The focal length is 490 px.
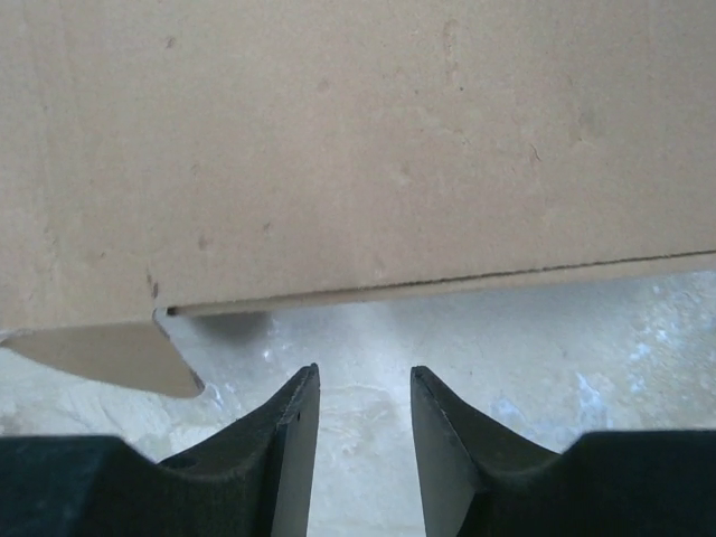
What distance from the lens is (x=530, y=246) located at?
14.2 cm

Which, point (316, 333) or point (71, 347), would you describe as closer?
point (71, 347)

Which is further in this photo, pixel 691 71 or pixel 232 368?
pixel 232 368

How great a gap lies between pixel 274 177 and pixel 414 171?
42mm

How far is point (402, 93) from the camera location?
142mm

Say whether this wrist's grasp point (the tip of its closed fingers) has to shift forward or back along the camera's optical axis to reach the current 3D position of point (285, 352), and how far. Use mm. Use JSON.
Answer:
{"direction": "forward", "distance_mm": 75}

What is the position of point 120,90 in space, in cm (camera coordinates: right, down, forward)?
(-7.2, -5.4, 14.9)

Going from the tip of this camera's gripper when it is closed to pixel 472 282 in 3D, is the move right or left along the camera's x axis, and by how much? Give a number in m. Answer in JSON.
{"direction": "right", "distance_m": 0.032}

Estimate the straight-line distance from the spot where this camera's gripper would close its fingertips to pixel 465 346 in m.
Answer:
0.080

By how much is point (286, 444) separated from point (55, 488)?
54mm

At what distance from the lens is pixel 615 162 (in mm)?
138

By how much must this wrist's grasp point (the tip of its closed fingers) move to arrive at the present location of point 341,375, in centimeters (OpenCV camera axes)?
(-1.0, 2.0, 7.4)

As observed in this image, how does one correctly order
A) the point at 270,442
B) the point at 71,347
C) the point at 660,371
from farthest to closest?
the point at 660,371, the point at 71,347, the point at 270,442

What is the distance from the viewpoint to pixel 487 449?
77 millimetres

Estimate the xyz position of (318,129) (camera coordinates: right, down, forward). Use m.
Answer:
(-0.012, -0.041, 0.145)

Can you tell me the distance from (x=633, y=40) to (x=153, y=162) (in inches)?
5.70

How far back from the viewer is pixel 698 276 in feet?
0.655

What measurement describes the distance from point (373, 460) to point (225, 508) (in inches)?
7.40

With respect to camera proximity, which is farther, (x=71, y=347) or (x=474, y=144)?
(x=71, y=347)

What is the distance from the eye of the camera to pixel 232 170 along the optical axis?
0.484 ft

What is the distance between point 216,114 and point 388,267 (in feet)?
0.226

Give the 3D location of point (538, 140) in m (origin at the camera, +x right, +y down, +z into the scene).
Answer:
(0.052, -0.037, 0.140)

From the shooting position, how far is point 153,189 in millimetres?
150

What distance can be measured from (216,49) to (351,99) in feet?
0.142

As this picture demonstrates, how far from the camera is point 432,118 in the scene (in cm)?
14.2

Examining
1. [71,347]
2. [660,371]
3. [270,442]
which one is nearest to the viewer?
[270,442]

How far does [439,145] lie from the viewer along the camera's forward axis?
5.59 inches
